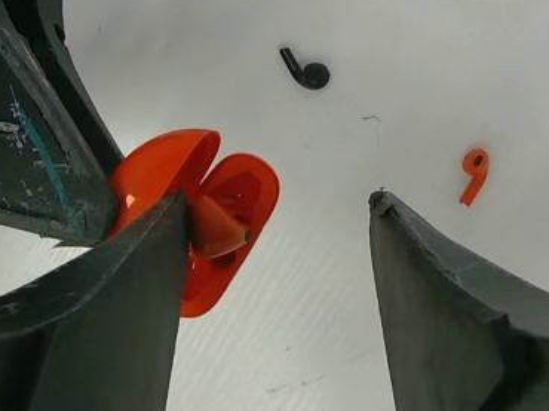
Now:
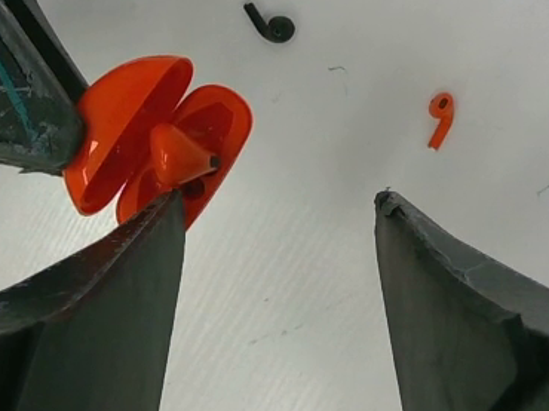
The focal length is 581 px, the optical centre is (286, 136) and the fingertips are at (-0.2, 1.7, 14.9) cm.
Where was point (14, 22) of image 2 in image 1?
[54, 97]
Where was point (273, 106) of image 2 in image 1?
[304, 152]
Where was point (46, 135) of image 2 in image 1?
[82, 213]
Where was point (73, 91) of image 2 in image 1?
[108, 164]
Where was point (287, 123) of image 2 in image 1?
[317, 171]
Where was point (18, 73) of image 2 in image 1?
[57, 149]
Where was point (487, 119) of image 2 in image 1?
[522, 178]
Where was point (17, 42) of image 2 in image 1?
[57, 118]
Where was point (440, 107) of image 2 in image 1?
[474, 164]
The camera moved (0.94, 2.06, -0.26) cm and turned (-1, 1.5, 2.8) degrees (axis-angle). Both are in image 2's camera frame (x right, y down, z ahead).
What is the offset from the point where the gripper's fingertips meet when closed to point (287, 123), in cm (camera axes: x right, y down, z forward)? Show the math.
Same point in image 1: (317, 171)
Lens distortion: small
Without the rotation = (317, 171) rotated by (1, -1.5, -2.8) degrees = (303, 160)
Shift in y = 160 - 123 = 37 px
Pixels from centre = 160 - 136 = 24 px
Depth = (focal length * move down - pixels from centre * move ahead) / shift = (581 * 2.06 - 24 * (-0.26)) / 37 = (1196.86 - (-6.24)) / 37 = 1203.1 / 37 = 32.5 cm
Right of the camera = (x - centre x) * depth / focal length = (287 - 286) * 32.5 / 581 = 0.1 cm
Down from the camera = (y - centre y) * depth / focal length = (123 - 136) * 32.5 / 581 = -0.7 cm
From the fingertips = (right, down, depth) - fingertips = (0.1, -0.7, 32.5) - (-0.2, 1.7, 14.9) = (0.3, -2.4, 17.6) cm
Between the fingers? no
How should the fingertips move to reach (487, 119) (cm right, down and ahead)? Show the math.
Same point in image 1: (522, 178)
Lens distortion: small
Without the rotation = (522, 178) rotated by (1, -1.5, -2.8) degrees = (506, 156)
Shift in y = 156 - 119 = 37 px
Pixels from centre = 156 - 136 = 20 px
Depth = (focal length * move down - pixels from centre * move ahead) / shift = (581 * 2.06 - 20 * (-0.26)) / 37 = (1196.86 - (-5.2)) / 37 = 1202.06 / 37 = 32.5 cm
Right of the camera = (x - centre x) * depth / focal length = (487 - 286) * 32.5 / 581 = 11.2 cm
Down from the camera = (y - centre y) * depth / focal length = (119 - 136) * 32.5 / 581 = -1.0 cm
From the fingertips = (right, down, depth) - fingertips = (11.2, -1.0, 32.5) - (-0.2, 1.7, 14.9) = (11.4, -2.7, 17.6) cm
Between the fingers? no
